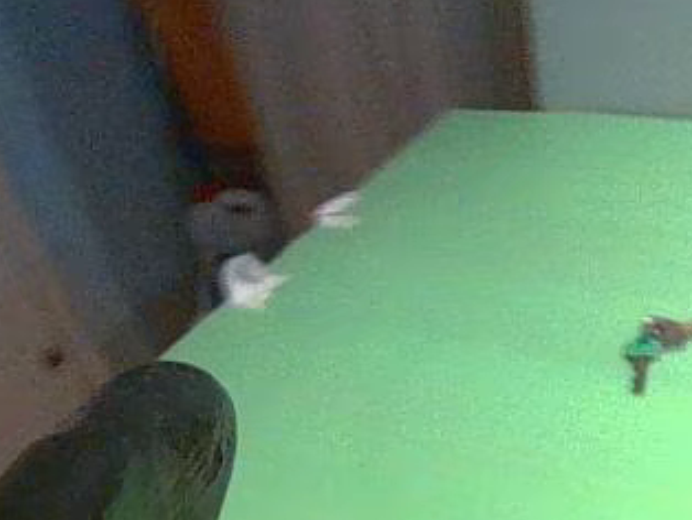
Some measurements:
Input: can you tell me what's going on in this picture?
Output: it's a blurry view of a green tabletop with a few small items on it, a dark rounded shape in the lower left corner and a dim, cluttered background.
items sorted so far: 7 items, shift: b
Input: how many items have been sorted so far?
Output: 7 items
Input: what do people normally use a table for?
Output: it's used for putting things on, like when you eat or work.
Input: Which one is less deep in the scene, pixel (483,300) or pixel (620,514)?
Output: Pixel (620,514)
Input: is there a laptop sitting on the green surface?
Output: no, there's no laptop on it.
Input: How far away from the viewer does the keys seen at (649,347) sit in cm?
Output: About 50.7 centimeters
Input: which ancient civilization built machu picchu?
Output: the inca
